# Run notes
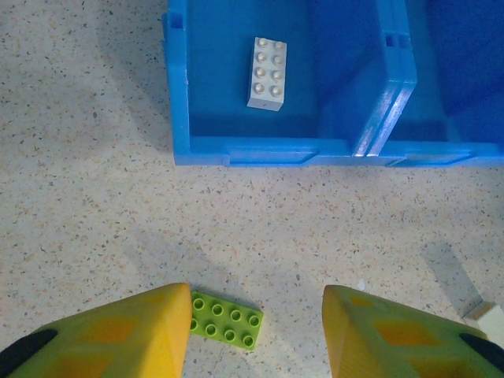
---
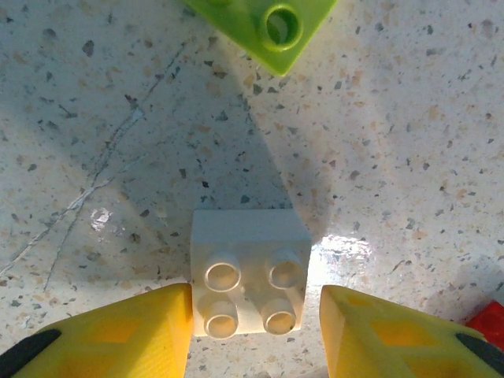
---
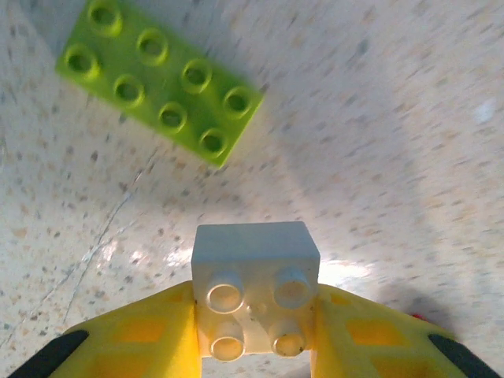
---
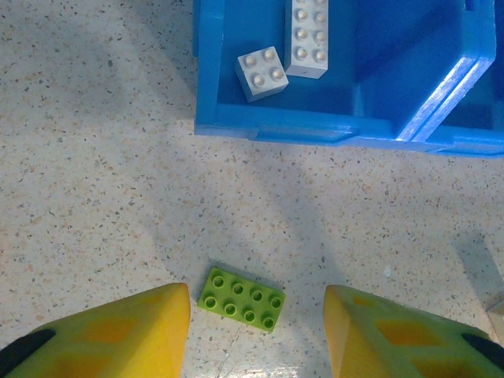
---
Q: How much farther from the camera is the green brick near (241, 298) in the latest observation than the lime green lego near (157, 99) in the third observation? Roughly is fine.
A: 13 centimetres.
